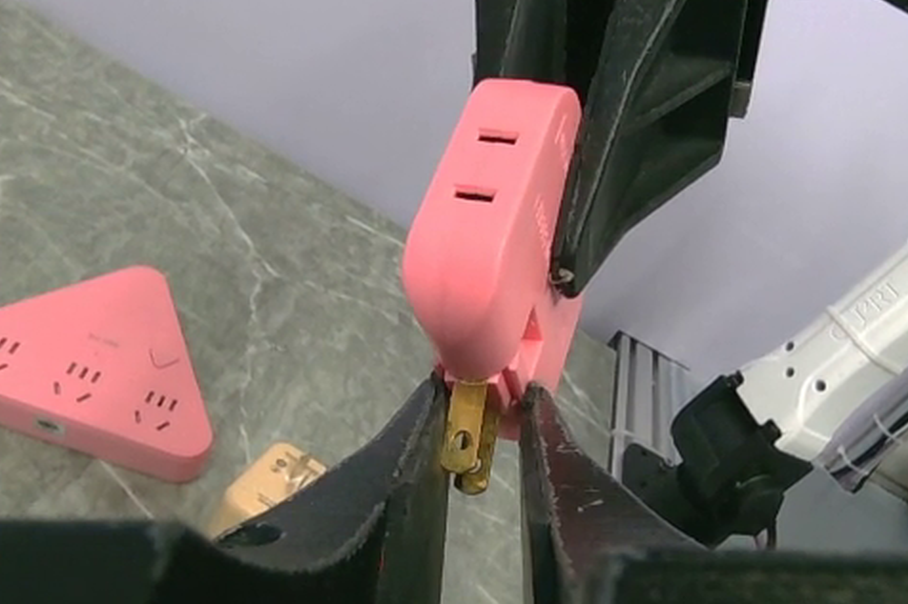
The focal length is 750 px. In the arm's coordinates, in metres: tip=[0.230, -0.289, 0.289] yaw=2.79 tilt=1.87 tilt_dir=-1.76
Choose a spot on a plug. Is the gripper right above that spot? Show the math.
Plug: at (495, 231)
Where the gripper would land: (488, 400)
Error right in the image ≈ -0.018 m
Error up in the image ≈ -0.013 m (measured parallel to the ground, though from here the point appears above the landing spot)
Image right, in the arm's axes = (cos(yaw), sin(yaw)) = (cos(2.79), sin(2.79)) = (-0.939, 0.344)
Image up, in the arm's axes = (-sin(yaw), cos(yaw)) = (-0.344, -0.939)
Move = error right * image right + error up * image up = -0.018 * (-0.939, 0.344) + (-0.013) * (-0.344, -0.939) = (0.021, 0.006) m
New position = tip + move = (0.230, -0.289) + (0.021, 0.006) = (0.251, -0.283) m
Length of the move = sqrt(0.021^2 + 0.006^2) = 0.022 m
Lined up (within 0.02 m)? 0.022 >= 0.02, so no
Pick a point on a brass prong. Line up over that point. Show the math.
Brass prong: at (464, 437)
Where the gripper would land: (488, 400)
Error right in the image ≈ -0.006 m
Error up in the image ≈ -0.019 m
Image right, in the arm's axes = (cos(yaw), sin(yaw)) = (cos(2.79), sin(2.79)) = (-0.939, 0.344)
Image up, in the arm's axes = (-sin(yaw), cos(yaw)) = (-0.344, -0.939)
Move = error right * image right + error up * image up = -0.006 * (-0.939, 0.344) + (-0.019) * (-0.344, -0.939) = (0.012, 0.016) m
New position = tip + move = (0.230, -0.289) + (0.012, 0.016) = (0.242, -0.273) m
Length of the move = sqrt(0.012^2 + 0.016^2) = 0.02000 m
Lined up before moving (within 0.02 m)? 0.02000 >= 0.02, so no
